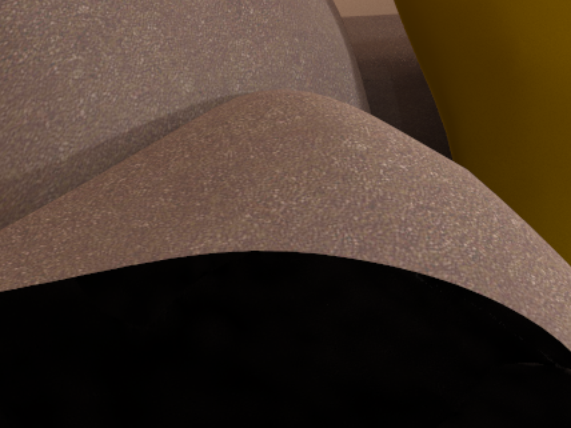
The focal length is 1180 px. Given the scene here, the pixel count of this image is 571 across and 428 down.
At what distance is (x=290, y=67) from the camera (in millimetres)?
1319

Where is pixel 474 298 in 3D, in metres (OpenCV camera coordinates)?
(0.19, 0.09, 1.27)

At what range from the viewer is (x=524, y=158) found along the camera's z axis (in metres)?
1.39

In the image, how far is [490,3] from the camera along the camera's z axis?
1381 millimetres

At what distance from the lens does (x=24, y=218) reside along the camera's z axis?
1.01m

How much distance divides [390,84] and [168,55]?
0.50 m

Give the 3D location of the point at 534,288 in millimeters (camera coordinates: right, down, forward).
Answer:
(187, 55, 929)

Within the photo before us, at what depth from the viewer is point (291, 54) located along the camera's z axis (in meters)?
1.33

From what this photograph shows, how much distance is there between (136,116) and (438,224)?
358 millimetres

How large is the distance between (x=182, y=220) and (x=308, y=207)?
10 centimetres

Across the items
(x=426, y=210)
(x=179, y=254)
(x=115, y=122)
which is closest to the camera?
(x=179, y=254)

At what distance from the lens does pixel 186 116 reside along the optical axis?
46.8 inches

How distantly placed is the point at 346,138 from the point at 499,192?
45 centimetres

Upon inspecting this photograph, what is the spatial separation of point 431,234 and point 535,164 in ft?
1.64

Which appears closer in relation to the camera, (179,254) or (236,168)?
(179,254)

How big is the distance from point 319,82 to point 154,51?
0.25m

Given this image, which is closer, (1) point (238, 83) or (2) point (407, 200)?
(2) point (407, 200)

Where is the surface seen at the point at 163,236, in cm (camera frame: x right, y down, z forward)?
(-9, 2, 90)

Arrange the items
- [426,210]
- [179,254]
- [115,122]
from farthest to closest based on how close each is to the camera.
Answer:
1. [115,122]
2. [426,210]
3. [179,254]

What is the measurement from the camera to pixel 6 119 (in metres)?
1.11

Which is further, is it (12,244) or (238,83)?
(238,83)

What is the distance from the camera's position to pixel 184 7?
124 cm

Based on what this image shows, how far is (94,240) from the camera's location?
36.0 inches
